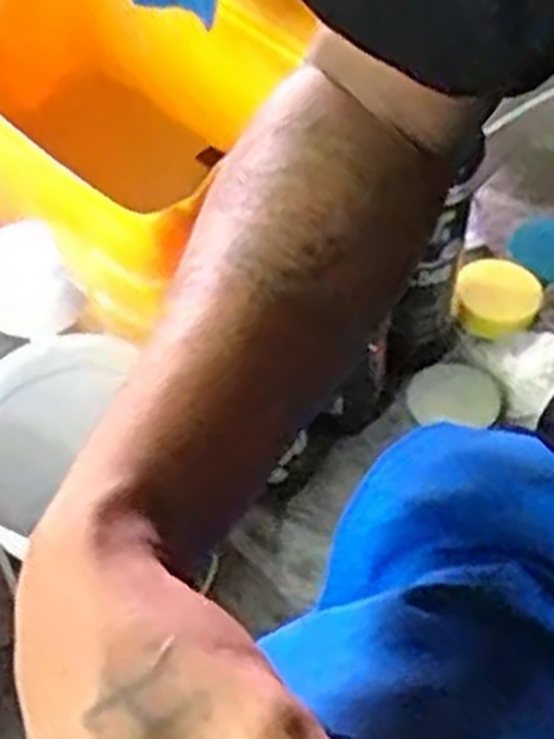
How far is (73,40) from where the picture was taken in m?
0.975

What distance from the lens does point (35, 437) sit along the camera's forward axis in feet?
2.470

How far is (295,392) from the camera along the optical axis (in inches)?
14.11

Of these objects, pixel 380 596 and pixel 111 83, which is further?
pixel 111 83

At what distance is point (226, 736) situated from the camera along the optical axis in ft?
0.796

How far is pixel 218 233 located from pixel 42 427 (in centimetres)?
42.3

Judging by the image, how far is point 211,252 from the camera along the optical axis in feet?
1.165

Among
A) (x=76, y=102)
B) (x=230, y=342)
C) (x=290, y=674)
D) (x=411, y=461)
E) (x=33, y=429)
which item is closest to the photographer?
(x=230, y=342)

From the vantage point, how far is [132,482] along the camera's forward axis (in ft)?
0.962

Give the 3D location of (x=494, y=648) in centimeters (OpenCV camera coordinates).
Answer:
(7.6, 9.7, 36.3)

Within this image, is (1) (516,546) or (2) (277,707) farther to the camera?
(1) (516,546)

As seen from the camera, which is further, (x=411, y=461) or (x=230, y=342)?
(x=411, y=461)

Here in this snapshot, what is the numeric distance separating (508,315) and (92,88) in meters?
0.436

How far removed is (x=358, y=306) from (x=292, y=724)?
0.567 ft

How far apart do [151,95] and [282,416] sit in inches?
29.56

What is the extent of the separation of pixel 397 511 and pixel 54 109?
684 millimetres

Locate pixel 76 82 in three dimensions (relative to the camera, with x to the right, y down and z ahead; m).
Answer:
(-0.181, -0.261, 0.990)

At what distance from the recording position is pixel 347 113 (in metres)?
0.389

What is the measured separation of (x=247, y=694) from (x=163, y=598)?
0.118ft

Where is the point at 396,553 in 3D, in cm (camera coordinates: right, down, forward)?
(4.8, 7.3, 41.8)

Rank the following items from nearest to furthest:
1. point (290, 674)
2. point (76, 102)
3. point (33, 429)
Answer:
1. point (290, 674)
2. point (33, 429)
3. point (76, 102)

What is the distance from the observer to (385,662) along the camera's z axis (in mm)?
369

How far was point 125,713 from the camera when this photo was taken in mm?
244
